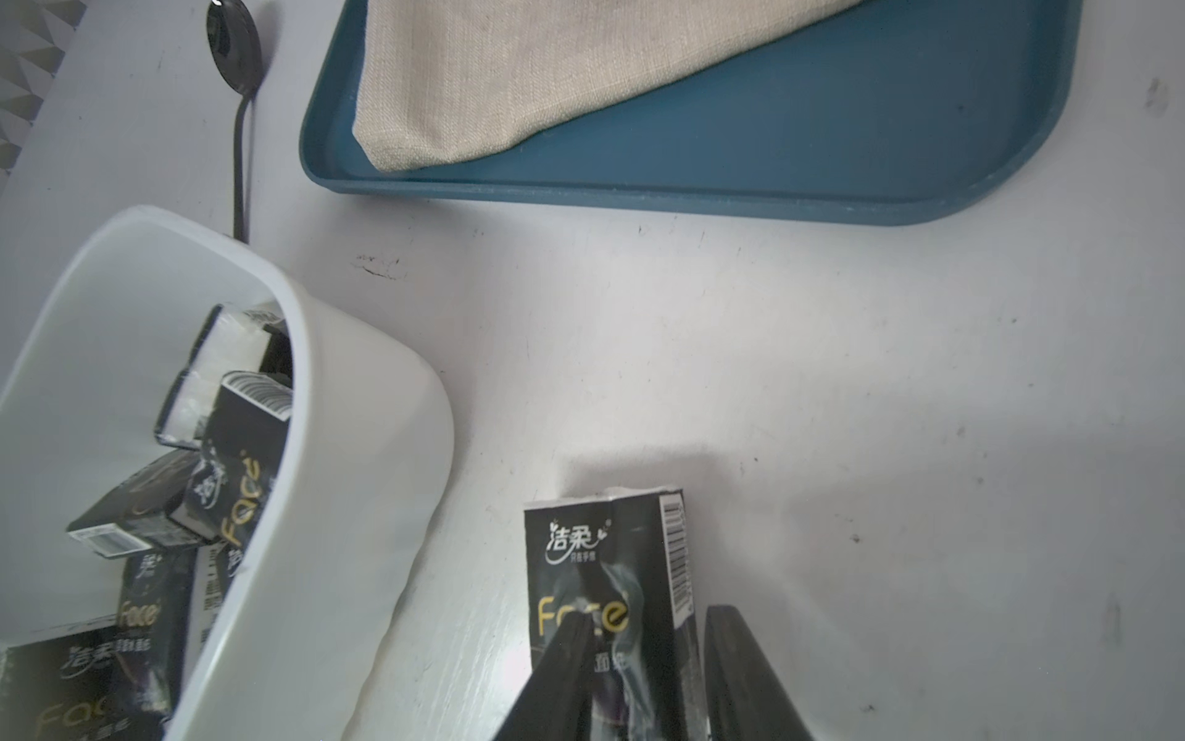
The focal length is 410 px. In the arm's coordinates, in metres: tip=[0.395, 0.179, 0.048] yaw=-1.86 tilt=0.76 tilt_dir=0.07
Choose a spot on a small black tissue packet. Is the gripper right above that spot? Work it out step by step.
Small black tissue packet: pixel (142, 518)
Where the gripper would land: (620, 621)
Offset right in the picture ≈ -0.175 m
Offset up in the picture ≈ 0.017 m
Picture right, in the arm's axes = (cos(yaw), sin(yaw)) = (cos(-1.86), sin(-1.86)) = (-0.285, -0.958)
Picture up, in the arm's axes = (-sin(yaw), cos(yaw)) = (0.958, -0.285)
Move = offset right × picture right + offset up × picture up = -0.175 × (-0.285, -0.958) + 0.017 × (0.958, -0.285) = (0.066, 0.163) m
Goal = tip + move = (0.395, 0.179) + (0.066, 0.163) = (0.461, 0.342) m
Distance to move = √(0.066² + 0.163²) = 0.176 m
Lined up (within 0.02 m)? 0.176 ≥ 0.02, so no
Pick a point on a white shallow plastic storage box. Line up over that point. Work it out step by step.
White shallow plastic storage box: pixel (286, 662)
Where the gripper would land: (620, 621)
Offset right in the picture ≈ -0.094 m
Offset up in the picture ≈ -0.017 m
Picture right, in the arm's axes = (cos(yaw), sin(yaw)) = (cos(-1.86), sin(-1.86)) = (-0.285, -0.958)
Picture up, in the arm's axes = (-sin(yaw), cos(yaw)) = (0.958, -0.285)
Move = offset right × picture right + offset up × picture up = -0.094 × (-0.285, -0.958) + (-0.017) × (0.958, -0.285) = (0.011, 0.095) m
Goal = tip + move = (0.395, 0.179) + (0.011, 0.095) = (0.406, 0.274) m
Distance to move = √(0.011² + 0.095²) = 0.096 m
Lined up to begin with (within 0.02 m)? 0.096 ≥ 0.02, so no
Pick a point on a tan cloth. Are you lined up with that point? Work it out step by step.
Tan cloth: pixel (479, 73)
Where the gripper would land: (620, 621)
Offset right in the picture ≈ -0.065 m
Offset up in the picture ≈ 0.181 m
Picture right, in the arm's axes = (cos(yaw), sin(yaw)) = (cos(-1.86), sin(-1.86)) = (-0.285, -0.958)
Picture up, in the arm's axes = (-sin(yaw), cos(yaw)) = (0.958, -0.285)
Move = offset right × picture right + offset up × picture up = -0.065 × (-0.285, -0.958) + 0.181 × (0.958, -0.285) = (0.192, 0.011) m
Goal = tip + move = (0.395, 0.179) + (0.192, 0.011) = (0.587, 0.190) m
Distance to move = √(0.192² + 0.011²) = 0.192 m
Lined up (within 0.02 m)? 0.192 ≥ 0.02, so no
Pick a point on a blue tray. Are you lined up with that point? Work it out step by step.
Blue tray: pixel (878, 117)
Where the gripper would land: (620, 621)
Offset right in the picture ≈ 0.071 m
Offset up in the picture ≈ 0.129 m
Picture right, in the arm's axes = (cos(yaw), sin(yaw)) = (cos(-1.86), sin(-1.86)) = (-0.285, -0.958)
Picture up, in the arm's axes = (-sin(yaw), cos(yaw)) = (0.958, -0.285)
Move = offset right × picture right + offset up × picture up = 0.071 × (-0.285, -0.958) + 0.129 × (0.958, -0.285) = (0.103, -0.105) m
Goal = tip + move = (0.395, 0.179) + (0.103, -0.105) = (0.498, 0.074) m
Distance to move = √(0.103² + (-0.105)²) = 0.147 m
Lined up (within 0.02 m)? 0.147 ≥ 0.02, so no
